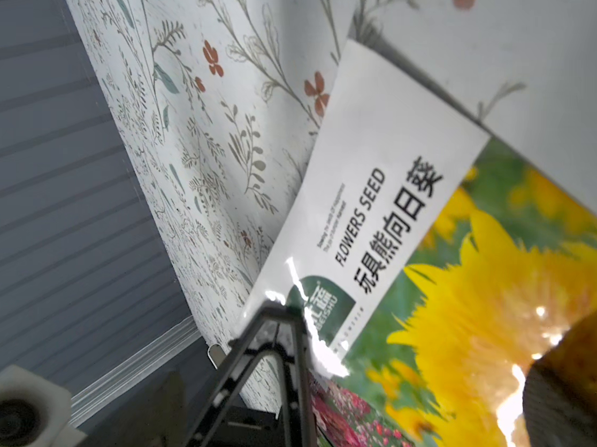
Input: Need to know if the point at (291, 372) is further from the camera than the point at (397, 415). Return a boolean.
Output: false
Input: The point at (548, 187) from the point at (219, 18), distance in centimeters?
Output: 13.7 cm
Input: the depth at the point at (58, 256) in centimeters?
Output: 66.7 cm
Input: What distance separates the point at (399, 295) from the camera in centimeters?
Output: 12.9 cm
Input: What's the 3D distance the point at (58, 256) to the point at (397, 415) in centimeters?
Output: 65.3 cm
Input: please estimate depth for the point at (548, 187)
(in centimeters)
Output: 6.6 cm
Input: What's the distance to the point at (444, 179) from the camera position in centimeters?
Output: 8.9 cm
Input: Report the depth value at the point at (219, 18). (in centimeters)
Output: 14.8 cm
